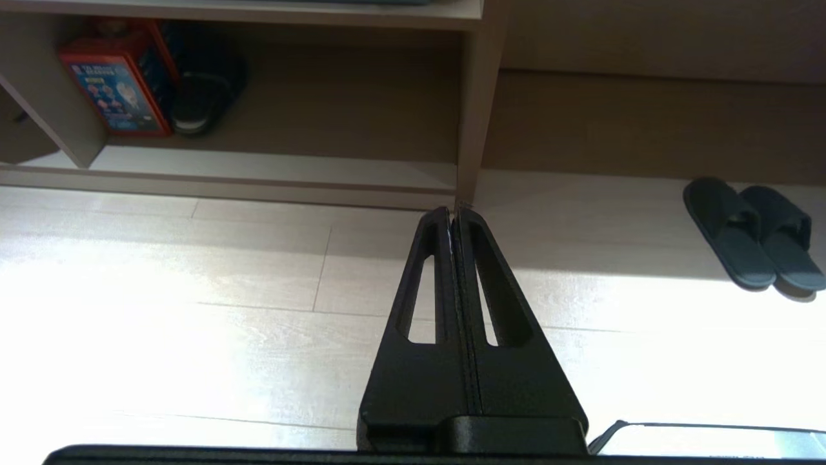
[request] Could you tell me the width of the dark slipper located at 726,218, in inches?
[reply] About 4.4 inches.
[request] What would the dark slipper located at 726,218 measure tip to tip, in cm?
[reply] It's 26.8 centimetres long.
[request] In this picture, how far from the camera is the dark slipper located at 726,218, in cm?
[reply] Maybe 86.1 centimetres.
